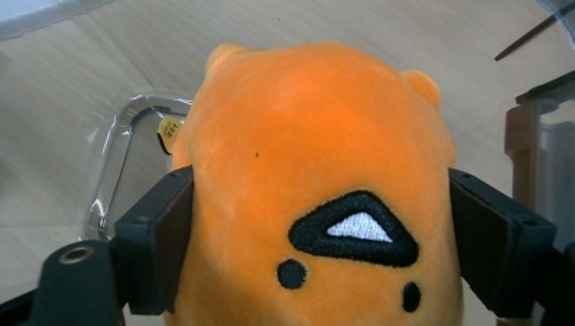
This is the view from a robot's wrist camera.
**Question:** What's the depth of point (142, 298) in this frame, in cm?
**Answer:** Around 6.9 cm.

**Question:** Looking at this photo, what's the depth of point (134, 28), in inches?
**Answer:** Around 9.1 in.

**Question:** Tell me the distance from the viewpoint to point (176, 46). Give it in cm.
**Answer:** Around 22.9 cm.

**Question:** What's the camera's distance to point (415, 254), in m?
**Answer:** Around 0.077 m.

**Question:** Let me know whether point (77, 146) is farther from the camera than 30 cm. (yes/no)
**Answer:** No.

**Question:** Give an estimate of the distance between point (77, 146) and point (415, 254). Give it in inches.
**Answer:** Around 9.0 in.

